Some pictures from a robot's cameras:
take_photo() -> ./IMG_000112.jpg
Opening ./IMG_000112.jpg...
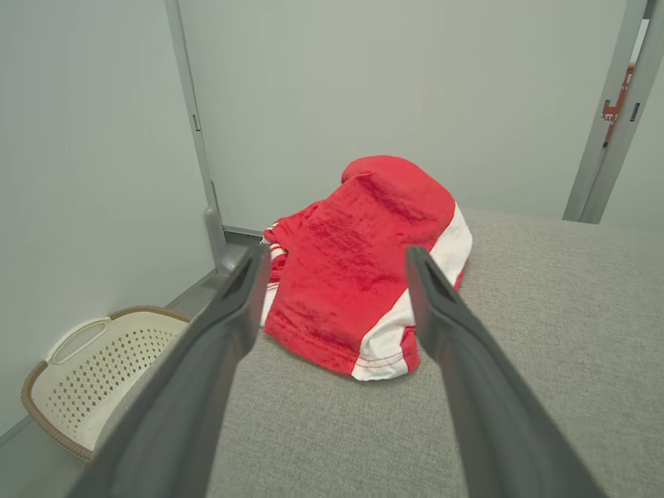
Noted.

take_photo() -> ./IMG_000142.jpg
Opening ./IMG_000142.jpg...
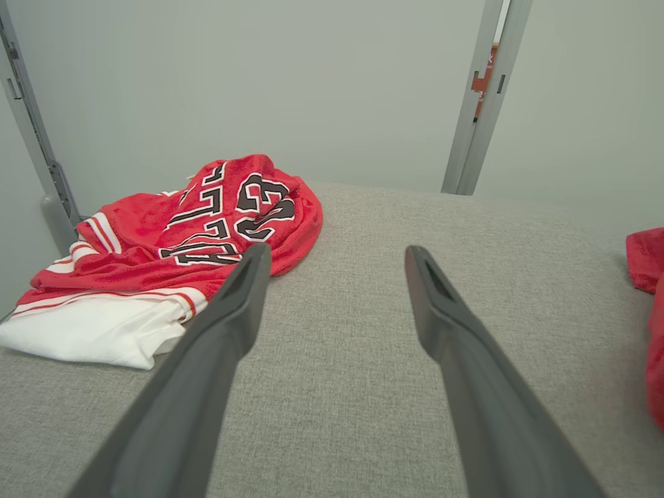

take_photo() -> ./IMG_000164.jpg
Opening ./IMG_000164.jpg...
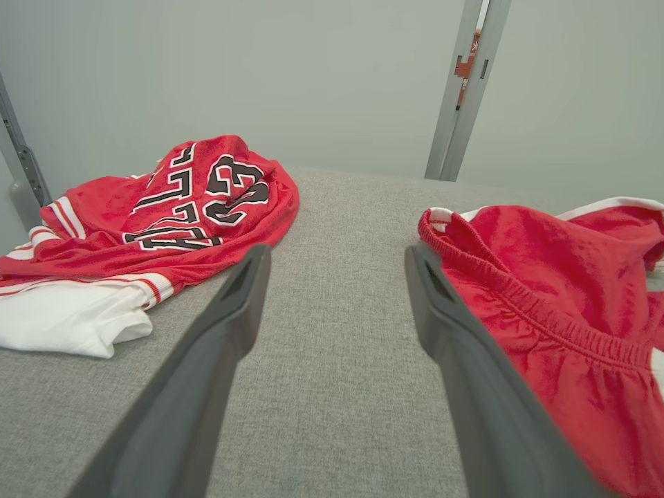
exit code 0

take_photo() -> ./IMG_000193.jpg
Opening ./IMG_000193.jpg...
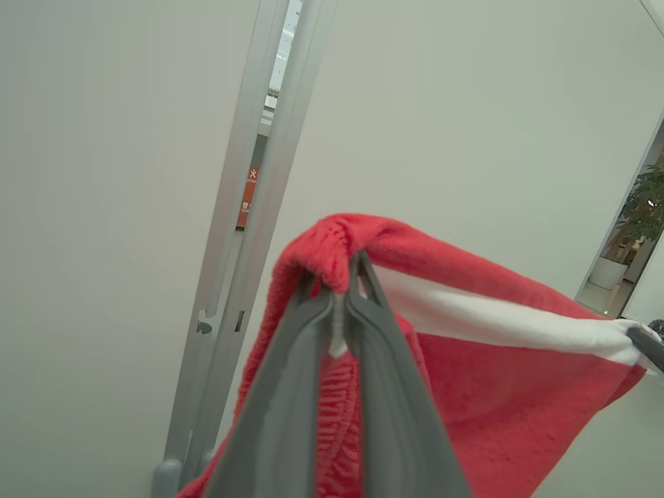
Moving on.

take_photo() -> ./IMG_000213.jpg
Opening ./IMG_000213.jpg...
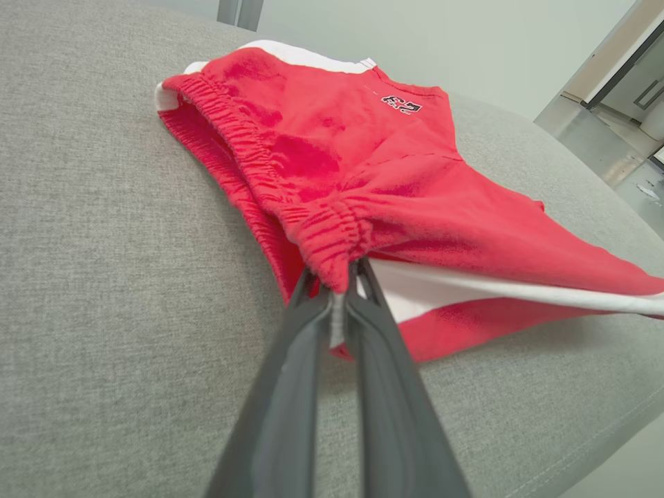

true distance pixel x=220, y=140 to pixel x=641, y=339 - 0.383 m
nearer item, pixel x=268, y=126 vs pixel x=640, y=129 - pixel x=268, y=126
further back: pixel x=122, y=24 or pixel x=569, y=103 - pixel x=569, y=103
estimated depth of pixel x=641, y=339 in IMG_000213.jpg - 0.296 m
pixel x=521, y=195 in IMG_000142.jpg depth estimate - 0.764 m
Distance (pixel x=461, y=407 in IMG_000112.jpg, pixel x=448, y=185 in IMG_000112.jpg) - 0.790 m
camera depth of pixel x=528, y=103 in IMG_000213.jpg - 1.027 m
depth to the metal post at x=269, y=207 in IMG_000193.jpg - 0.438 m
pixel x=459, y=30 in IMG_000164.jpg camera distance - 0.603 m
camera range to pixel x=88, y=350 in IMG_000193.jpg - 0.393 m
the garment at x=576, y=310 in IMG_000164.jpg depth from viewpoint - 0.229 m
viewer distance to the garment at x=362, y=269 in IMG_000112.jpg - 0.308 m
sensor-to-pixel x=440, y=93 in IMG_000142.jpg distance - 0.663 m
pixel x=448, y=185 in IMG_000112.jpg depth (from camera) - 0.795 m
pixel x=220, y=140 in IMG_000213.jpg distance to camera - 0.184 m
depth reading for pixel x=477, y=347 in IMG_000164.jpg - 0.071 m
